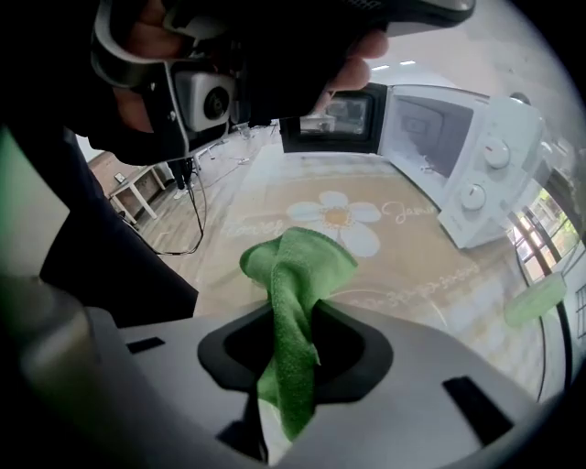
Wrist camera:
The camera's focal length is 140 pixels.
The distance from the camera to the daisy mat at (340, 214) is 10 inches.
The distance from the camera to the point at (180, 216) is 67 inches.
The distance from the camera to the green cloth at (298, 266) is 4 inches.
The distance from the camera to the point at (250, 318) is 3 inches.
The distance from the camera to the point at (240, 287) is 7 inches.
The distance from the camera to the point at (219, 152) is 142 inches.
